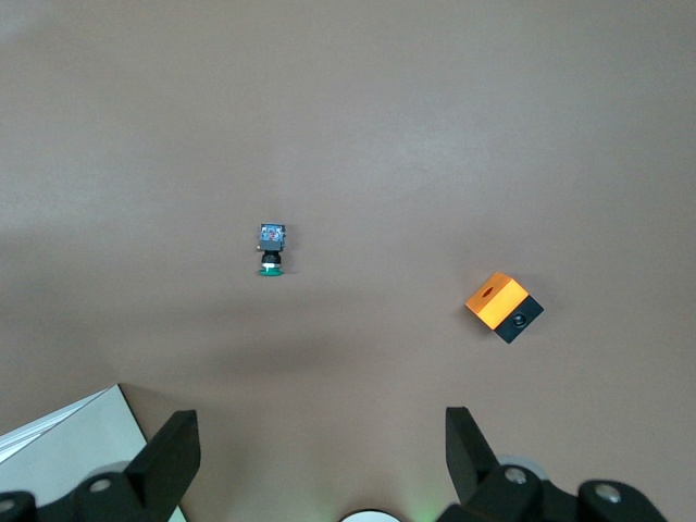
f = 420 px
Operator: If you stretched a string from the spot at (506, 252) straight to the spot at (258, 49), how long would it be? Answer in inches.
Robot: 19.2
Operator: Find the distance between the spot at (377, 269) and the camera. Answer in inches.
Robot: 26.1
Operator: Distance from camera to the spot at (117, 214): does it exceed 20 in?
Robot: yes
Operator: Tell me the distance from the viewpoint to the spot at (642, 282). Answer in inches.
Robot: 25.6
